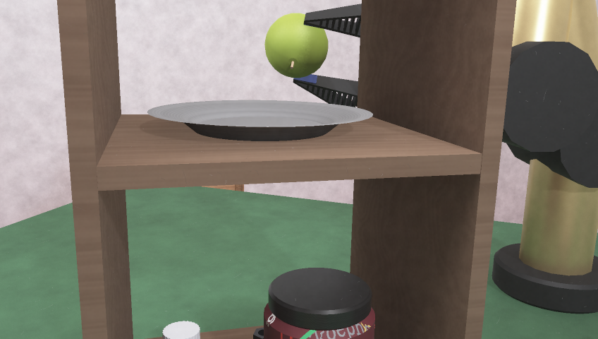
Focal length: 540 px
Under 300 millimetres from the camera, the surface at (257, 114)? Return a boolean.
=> False
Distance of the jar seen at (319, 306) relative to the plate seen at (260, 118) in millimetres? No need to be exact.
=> 153
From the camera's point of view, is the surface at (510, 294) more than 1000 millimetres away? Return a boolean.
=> False
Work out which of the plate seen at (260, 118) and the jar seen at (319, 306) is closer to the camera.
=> jar
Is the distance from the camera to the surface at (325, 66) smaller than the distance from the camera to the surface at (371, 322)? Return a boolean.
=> False
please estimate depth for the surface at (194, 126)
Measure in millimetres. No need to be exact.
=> 353
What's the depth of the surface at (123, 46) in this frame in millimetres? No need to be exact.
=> 2394
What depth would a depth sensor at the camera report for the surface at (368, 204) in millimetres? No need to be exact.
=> 500
